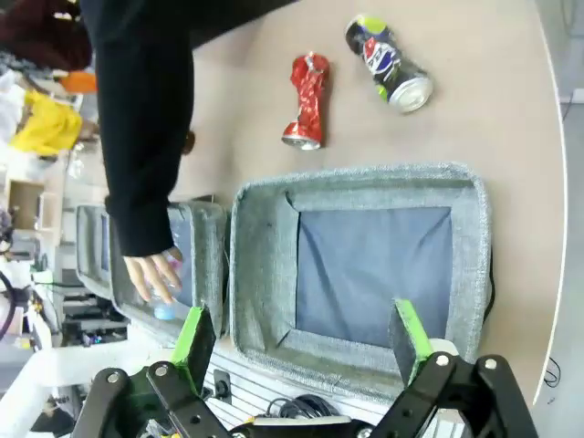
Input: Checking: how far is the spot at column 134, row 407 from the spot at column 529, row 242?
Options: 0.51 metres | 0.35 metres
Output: 0.35 metres
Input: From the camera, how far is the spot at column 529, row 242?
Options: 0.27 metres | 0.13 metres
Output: 0.27 metres
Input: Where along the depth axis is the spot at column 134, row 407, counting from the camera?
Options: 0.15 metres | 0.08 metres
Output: 0.08 metres
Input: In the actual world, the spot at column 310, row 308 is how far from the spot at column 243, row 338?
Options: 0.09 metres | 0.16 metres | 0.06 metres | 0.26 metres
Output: 0.09 metres
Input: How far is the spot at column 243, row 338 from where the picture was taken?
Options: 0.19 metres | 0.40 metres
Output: 0.40 metres
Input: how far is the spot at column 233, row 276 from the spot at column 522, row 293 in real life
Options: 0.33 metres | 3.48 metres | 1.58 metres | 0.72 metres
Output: 0.33 metres
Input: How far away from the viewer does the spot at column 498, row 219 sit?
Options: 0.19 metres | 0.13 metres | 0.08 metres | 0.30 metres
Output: 0.30 metres
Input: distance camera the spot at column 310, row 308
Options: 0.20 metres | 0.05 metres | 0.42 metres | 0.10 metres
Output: 0.42 metres
